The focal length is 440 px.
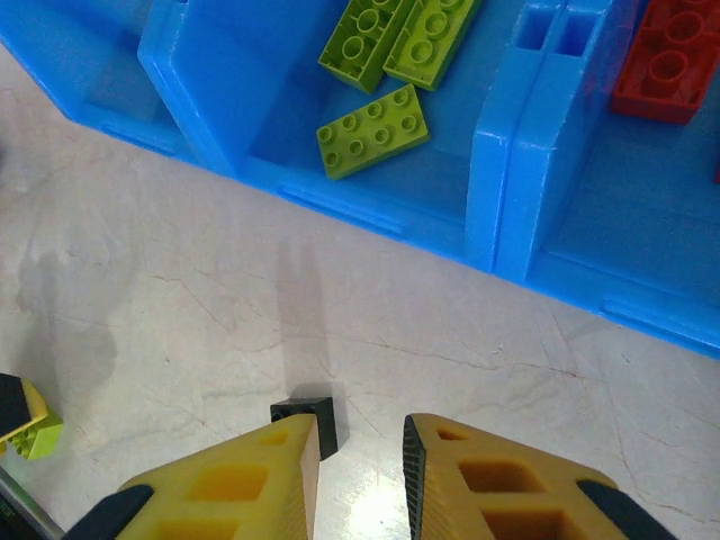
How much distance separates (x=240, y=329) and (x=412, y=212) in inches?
6.27

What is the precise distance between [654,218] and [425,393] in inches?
5.45

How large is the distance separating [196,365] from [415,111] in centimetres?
22.3

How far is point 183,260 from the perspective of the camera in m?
0.323

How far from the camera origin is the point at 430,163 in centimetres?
24.3

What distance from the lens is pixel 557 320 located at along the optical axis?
0.704ft

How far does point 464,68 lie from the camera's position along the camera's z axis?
0.785 feet

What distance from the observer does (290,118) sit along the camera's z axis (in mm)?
248

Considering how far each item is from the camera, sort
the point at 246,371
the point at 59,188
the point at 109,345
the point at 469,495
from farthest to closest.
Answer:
1. the point at 59,188
2. the point at 109,345
3. the point at 246,371
4. the point at 469,495

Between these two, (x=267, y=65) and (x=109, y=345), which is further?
(x=109, y=345)

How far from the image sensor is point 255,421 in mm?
287

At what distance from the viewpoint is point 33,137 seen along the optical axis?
0.417 metres

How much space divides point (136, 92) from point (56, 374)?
0.248 meters

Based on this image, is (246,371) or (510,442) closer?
(510,442)

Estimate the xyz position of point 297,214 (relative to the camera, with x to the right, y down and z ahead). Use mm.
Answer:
(-37, -37, 283)

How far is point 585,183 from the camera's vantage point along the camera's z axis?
210 mm

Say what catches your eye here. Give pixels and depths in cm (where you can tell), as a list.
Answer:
- cube [311, 411]
- red lego [668, 61]: 18.5 cm

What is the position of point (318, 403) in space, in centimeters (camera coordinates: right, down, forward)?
(-2.0, 7.5, 25.2)
